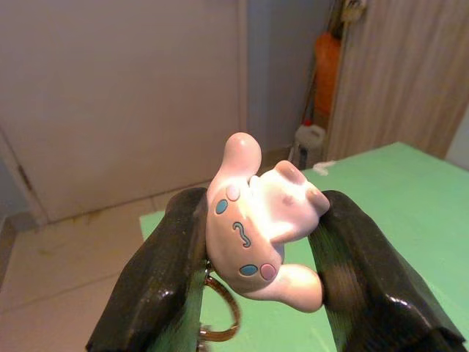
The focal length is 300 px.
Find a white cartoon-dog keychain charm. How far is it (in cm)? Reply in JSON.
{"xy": [260, 231], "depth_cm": 7.4}
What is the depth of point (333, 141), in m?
1.050
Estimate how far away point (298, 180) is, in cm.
7.9
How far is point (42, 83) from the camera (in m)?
0.871
